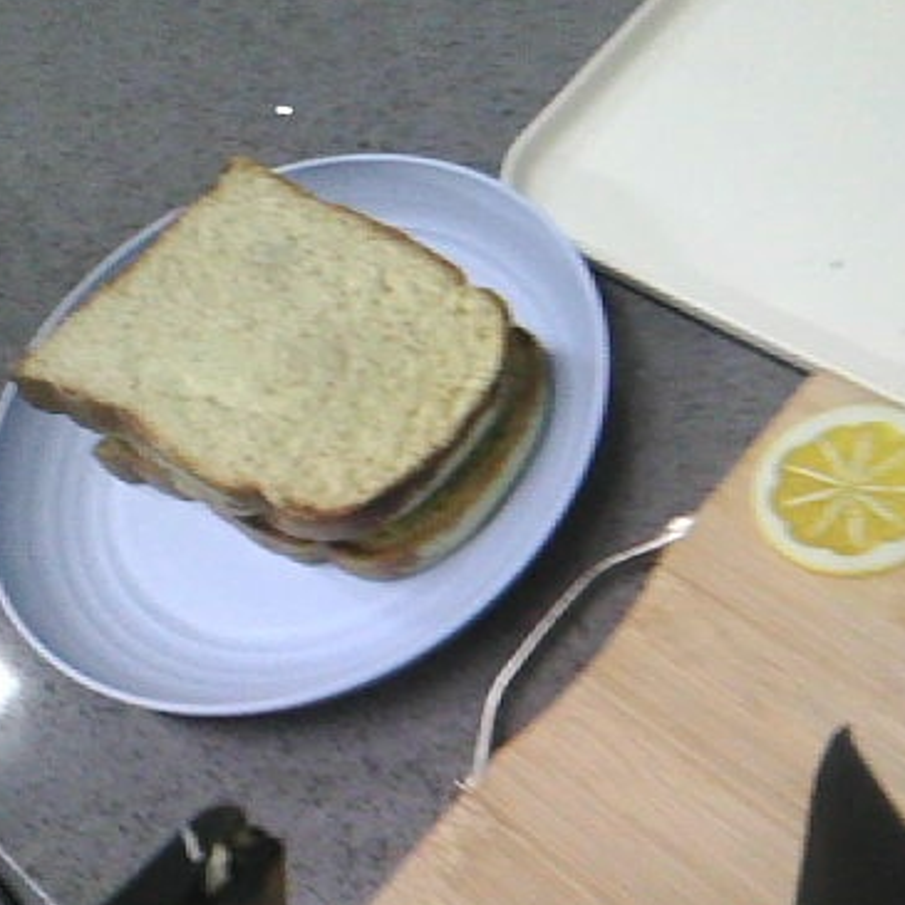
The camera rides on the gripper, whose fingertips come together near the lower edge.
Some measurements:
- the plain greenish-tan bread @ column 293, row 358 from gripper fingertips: 29.3 centimetres.
